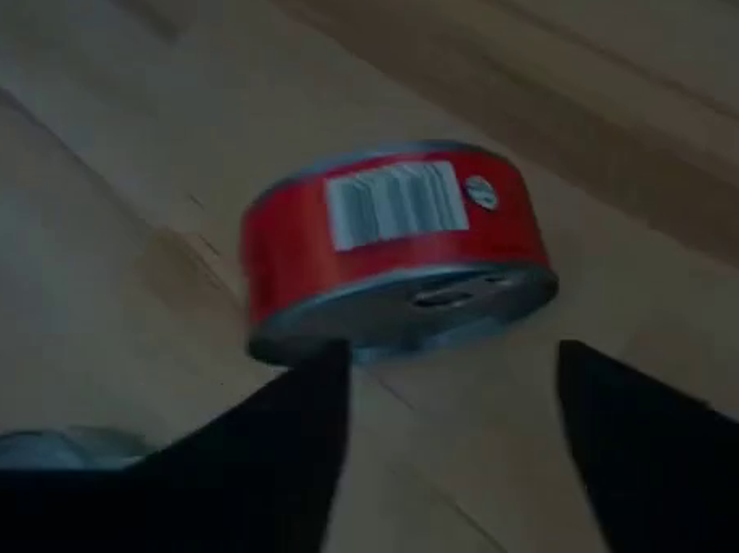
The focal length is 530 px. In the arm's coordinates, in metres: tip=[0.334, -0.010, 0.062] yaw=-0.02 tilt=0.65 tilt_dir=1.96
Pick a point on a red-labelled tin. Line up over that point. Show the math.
Red-labelled tin: at (396, 249)
Going straight down, the gripper lands at: (502, 368)
Gap right in the picture ≈ -0.012 m
Gap up in the picture ≈ 0.023 m
Picture right, in the arm's axes = (cos(yaw), sin(yaw)) = (cos(-0.02), sin(-0.02)) = (1.000, -0.020)
Picture up, in the arm's axes = (-sin(yaw), cos(yaw)) = (0.020, 1.000)
Move = gap right · picture right + gap up · picture up = -0.012 · (1.000, -0.020) + 0.023 · (0.020, 1.000) = (-0.012, 0.023) m
Target = tip + move = (0.334, -0.010) + (-0.012, 0.023) = (0.322, 0.013) m
Length of the move = √((-0.012)² + 0.023²) = 0.026 m
Lined up before moving (within 0.02 m)? 0.026 ≥ 0.02, so no
